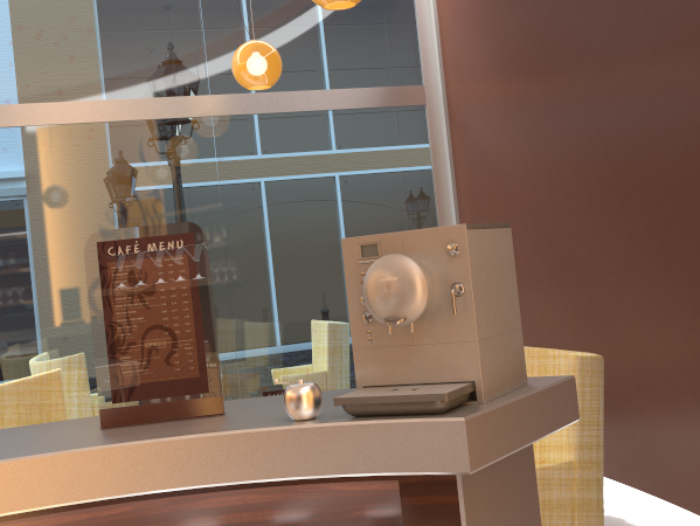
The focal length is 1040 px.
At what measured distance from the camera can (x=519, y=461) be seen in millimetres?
2142

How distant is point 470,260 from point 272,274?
519cm

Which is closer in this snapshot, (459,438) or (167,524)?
(459,438)

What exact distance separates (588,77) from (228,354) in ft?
10.0

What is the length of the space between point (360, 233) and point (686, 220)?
3113mm

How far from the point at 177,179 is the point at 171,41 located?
925 mm

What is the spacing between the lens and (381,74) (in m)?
7.34

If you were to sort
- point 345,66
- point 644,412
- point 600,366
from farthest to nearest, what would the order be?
point 345,66
point 644,412
point 600,366

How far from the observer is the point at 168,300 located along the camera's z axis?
2218 millimetres

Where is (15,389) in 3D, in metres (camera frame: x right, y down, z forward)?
(-1.71, 0.65, 5.42)

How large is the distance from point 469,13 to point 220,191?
2046 millimetres

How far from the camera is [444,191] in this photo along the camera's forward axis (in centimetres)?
743

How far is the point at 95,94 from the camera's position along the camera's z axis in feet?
22.3

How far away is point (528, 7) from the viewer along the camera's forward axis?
5.98 meters

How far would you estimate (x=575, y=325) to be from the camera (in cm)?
582

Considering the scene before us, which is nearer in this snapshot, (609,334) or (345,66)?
(609,334)

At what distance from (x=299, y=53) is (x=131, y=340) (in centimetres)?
523

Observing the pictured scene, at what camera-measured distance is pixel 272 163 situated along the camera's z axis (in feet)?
23.3

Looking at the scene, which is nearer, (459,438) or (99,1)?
(459,438)

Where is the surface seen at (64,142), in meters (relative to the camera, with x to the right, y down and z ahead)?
(-1.83, -0.78, 6.74)

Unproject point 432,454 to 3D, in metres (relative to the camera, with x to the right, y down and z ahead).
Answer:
(0.15, 0.34, 1.83)

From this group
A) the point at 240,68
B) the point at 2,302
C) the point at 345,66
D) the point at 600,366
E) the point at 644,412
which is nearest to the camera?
the point at 600,366

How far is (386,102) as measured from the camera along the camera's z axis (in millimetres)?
7333
